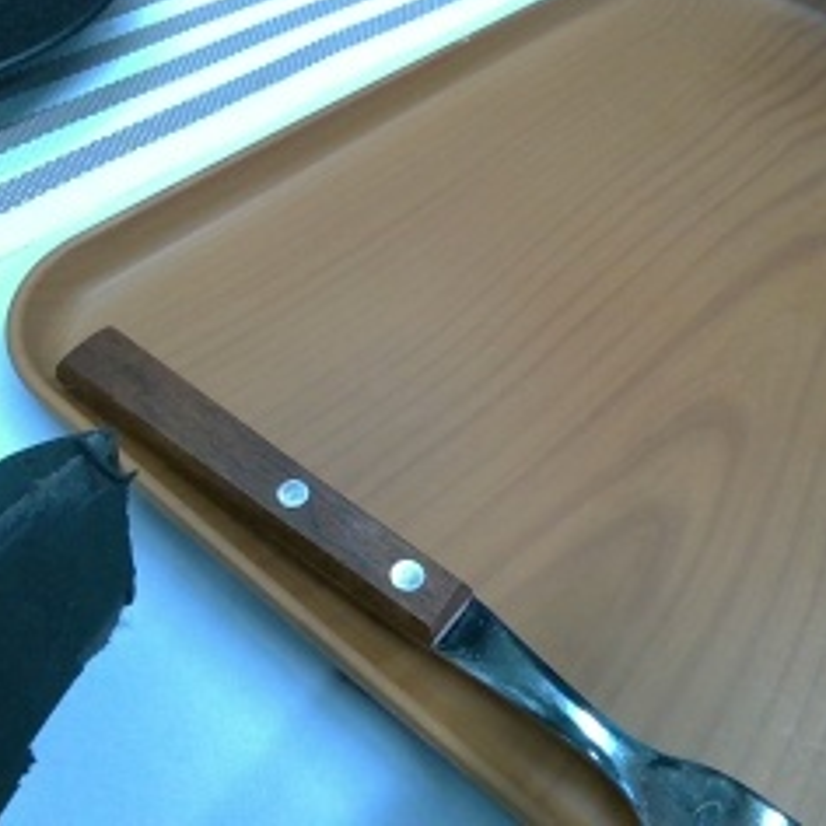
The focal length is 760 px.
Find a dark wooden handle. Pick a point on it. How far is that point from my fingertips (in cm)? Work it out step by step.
Where the fingertips would meet: at (495, 456), depth ≈ 11.4 cm
Dark wooden handle: at (117, 379), depth ≈ 15.6 cm
Forward = object depth - fingertip depth = 15.6 - 11.4 = 4.2 cm
Right of the fingertips ≈ -7.4 cm
Down from the fingertips ≈ -1.3 cm
Straight-line distance = sqrt(forward^2 + right^2 + down^2) = sqrt(4.2^2 + (-7.4)^2 + (-1.3)^2) = 8.6 cm
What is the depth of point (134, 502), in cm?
15.4
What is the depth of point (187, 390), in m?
0.157
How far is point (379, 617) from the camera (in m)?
0.144
